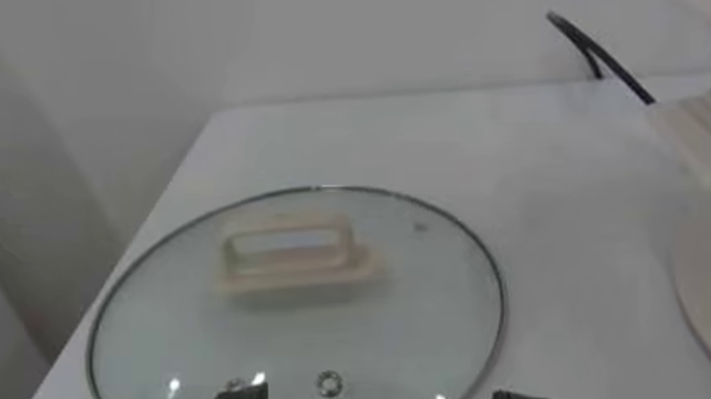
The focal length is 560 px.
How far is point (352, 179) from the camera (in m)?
0.509
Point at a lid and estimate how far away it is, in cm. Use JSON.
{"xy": [321, 291], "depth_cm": 38.3}
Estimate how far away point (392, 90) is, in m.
0.651
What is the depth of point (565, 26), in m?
0.584
